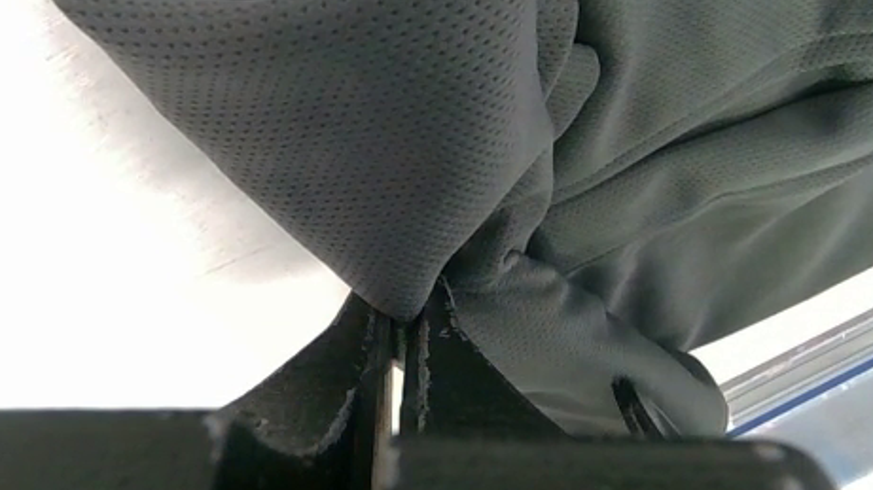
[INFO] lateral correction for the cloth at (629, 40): Right 3.9 cm
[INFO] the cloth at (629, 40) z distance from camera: 13.2 cm
